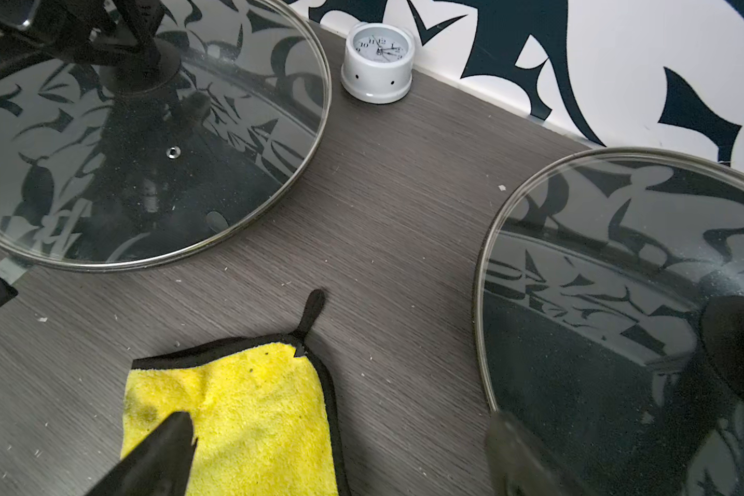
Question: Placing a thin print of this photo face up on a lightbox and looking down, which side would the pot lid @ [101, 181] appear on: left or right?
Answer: left

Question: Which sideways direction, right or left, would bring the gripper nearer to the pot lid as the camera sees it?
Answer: left

